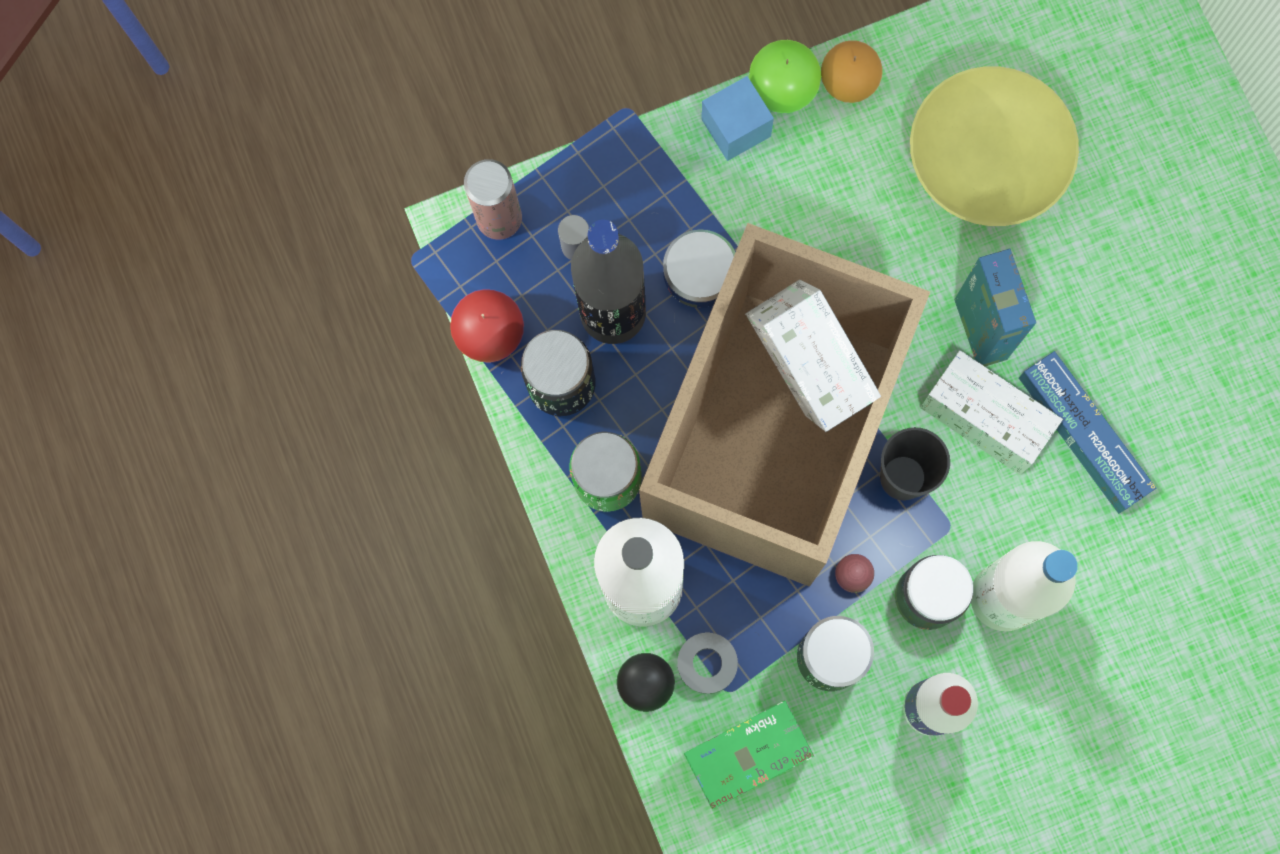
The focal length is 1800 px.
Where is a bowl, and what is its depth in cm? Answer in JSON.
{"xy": [994, 146], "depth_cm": 209.2}
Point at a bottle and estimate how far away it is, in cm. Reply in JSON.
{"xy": [640, 571], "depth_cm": 171.8}
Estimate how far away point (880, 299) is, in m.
1.880
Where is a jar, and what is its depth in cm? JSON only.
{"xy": [606, 471], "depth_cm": 193.3}
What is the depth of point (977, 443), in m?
2.016
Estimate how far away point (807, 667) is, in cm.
188.0
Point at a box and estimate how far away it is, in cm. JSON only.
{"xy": [748, 755], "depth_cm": 189.4}
